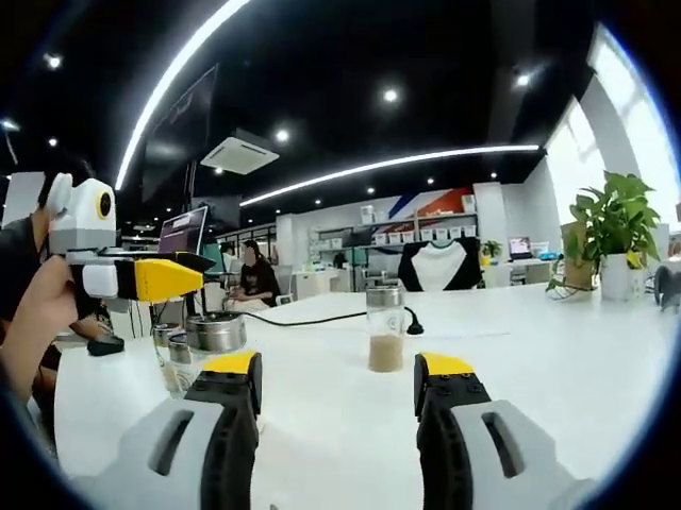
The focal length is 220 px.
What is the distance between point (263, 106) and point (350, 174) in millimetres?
2777

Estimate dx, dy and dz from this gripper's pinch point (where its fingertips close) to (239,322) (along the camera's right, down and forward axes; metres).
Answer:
(-0.089, -0.001, 0.034)

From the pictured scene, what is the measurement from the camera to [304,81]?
1958mm

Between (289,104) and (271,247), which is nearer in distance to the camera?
(289,104)

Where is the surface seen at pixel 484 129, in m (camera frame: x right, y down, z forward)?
(2.451, -2.094, 2.691)

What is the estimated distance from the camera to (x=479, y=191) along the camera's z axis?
4.261 metres

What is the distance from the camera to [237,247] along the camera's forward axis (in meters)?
5.500

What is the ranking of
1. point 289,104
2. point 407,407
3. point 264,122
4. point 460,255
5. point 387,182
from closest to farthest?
point 407,407
point 460,255
point 289,104
point 264,122
point 387,182

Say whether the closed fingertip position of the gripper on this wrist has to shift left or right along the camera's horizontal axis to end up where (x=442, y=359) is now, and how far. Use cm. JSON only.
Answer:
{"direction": "right", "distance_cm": 3.9}

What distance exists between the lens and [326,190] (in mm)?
5430

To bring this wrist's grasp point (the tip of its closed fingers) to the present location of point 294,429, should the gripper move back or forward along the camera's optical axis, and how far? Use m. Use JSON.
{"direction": "forward", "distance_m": 0.040}

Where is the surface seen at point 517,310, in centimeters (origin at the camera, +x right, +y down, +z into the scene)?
(48.7, 15.1, 44.6)

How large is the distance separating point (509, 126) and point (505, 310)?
382.6 cm

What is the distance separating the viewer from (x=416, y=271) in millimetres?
1155

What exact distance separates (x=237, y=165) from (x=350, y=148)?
1.933 metres

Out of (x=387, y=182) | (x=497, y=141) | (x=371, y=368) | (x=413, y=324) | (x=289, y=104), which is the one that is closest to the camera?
(x=371, y=368)

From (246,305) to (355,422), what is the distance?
2.013 m

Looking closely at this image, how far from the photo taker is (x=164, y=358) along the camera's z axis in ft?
0.646

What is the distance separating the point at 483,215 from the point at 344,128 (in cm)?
351.1

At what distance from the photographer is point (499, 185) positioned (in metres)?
4.019

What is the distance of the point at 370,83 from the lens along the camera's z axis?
80.62 inches

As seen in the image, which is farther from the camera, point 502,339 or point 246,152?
point 246,152

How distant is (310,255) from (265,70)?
4.506 metres

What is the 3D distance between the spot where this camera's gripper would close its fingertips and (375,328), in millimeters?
181

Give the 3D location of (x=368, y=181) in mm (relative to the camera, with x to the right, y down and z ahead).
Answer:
(746, -1750, 5088)

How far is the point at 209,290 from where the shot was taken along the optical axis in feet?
6.351

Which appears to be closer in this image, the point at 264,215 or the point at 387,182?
the point at 387,182
